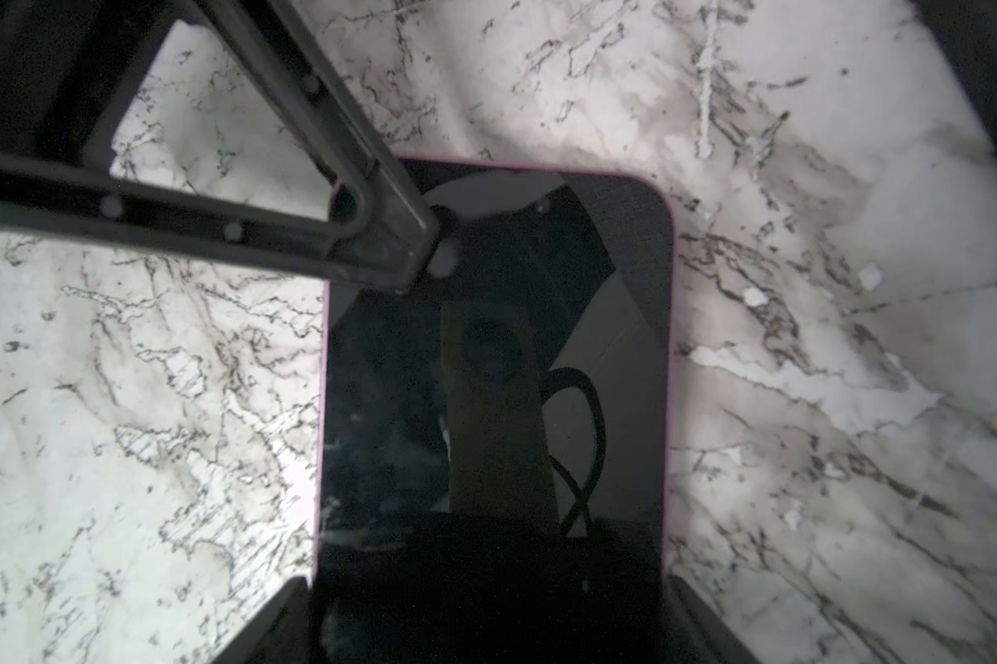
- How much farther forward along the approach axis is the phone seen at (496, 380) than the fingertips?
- about 1 inch
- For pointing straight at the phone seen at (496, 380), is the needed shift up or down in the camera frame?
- up
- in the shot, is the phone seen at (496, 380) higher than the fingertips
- yes
